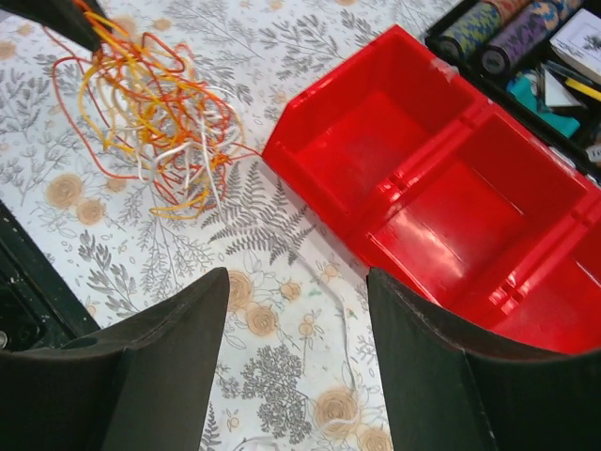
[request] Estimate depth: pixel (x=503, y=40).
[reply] ~0.390 m
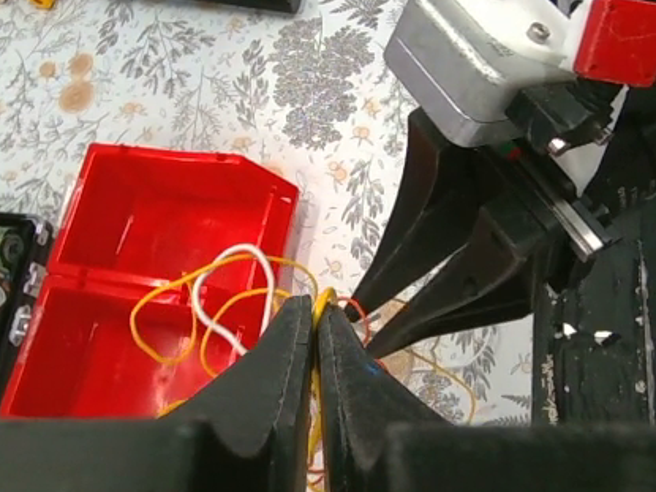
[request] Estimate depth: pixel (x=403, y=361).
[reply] ~0.510 m
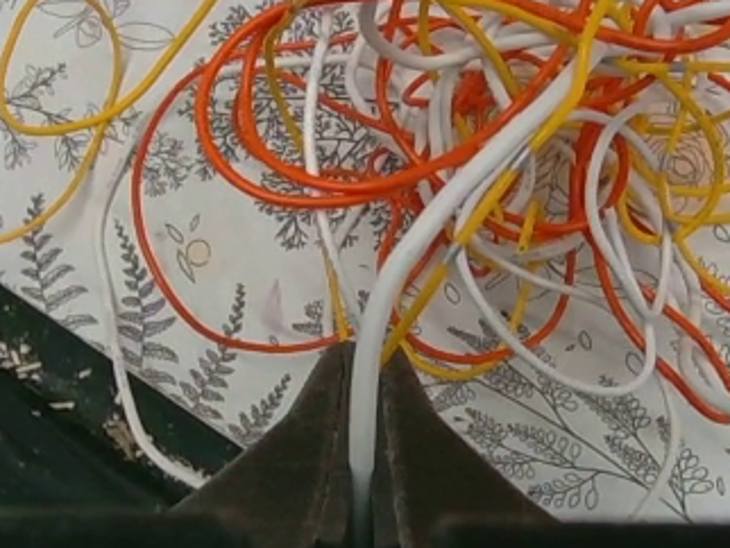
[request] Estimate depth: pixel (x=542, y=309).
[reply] ~0.217 m
